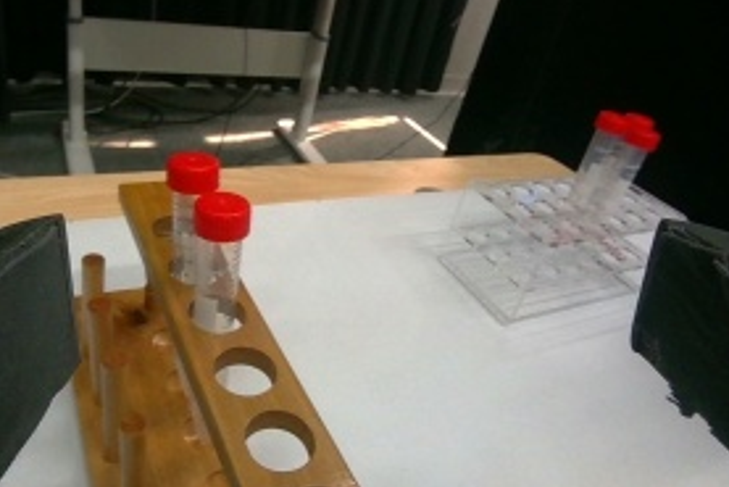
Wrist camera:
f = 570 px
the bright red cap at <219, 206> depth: 8 in
